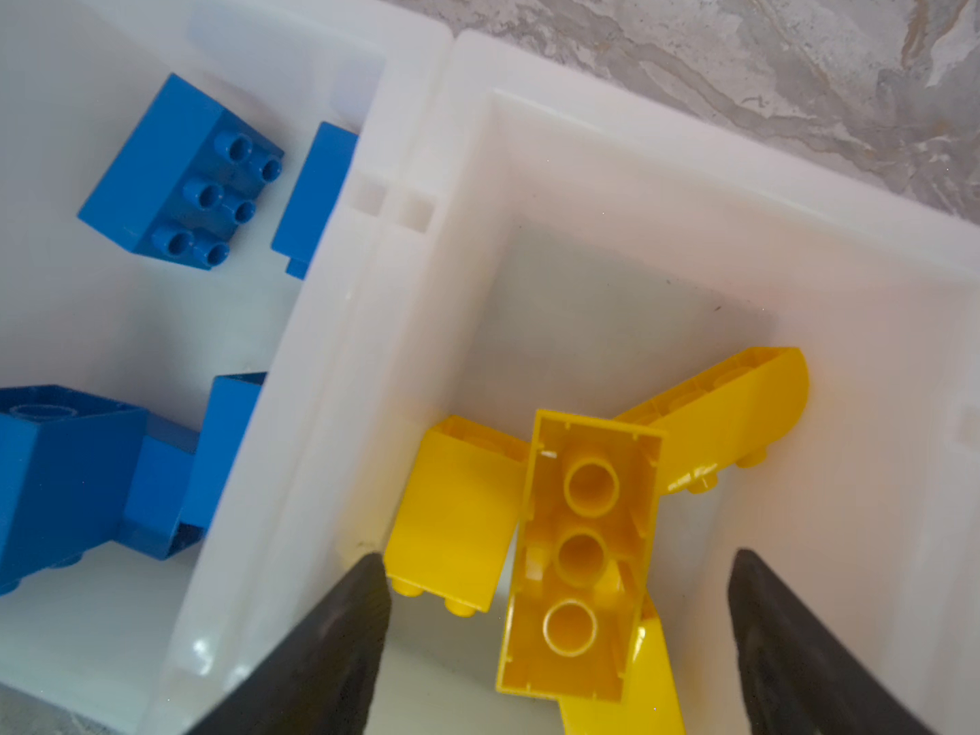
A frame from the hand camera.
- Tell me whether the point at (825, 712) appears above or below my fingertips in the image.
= below
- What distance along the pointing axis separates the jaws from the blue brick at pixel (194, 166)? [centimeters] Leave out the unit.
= 7.6
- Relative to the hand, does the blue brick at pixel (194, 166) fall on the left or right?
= left
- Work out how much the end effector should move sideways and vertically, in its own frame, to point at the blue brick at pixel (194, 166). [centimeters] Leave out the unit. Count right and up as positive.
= -10.6, 6.5
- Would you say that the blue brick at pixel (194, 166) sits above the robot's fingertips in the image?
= yes
